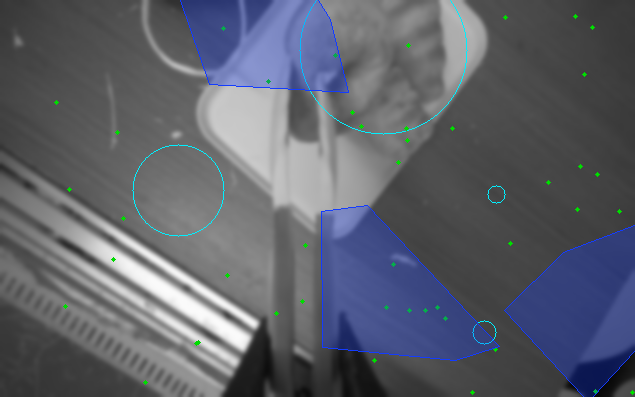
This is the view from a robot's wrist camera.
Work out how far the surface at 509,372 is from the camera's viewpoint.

292 millimeters

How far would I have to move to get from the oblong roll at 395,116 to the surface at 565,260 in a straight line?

305 millimeters

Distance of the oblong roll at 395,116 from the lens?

222 millimeters

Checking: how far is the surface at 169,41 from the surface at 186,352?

339 millimeters

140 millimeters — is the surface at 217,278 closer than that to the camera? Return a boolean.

false

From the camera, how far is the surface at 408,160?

275 millimeters

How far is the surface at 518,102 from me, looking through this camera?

282 millimeters

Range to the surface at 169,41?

253 millimeters

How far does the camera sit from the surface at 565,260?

293 millimeters

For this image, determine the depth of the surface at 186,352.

262 millimeters

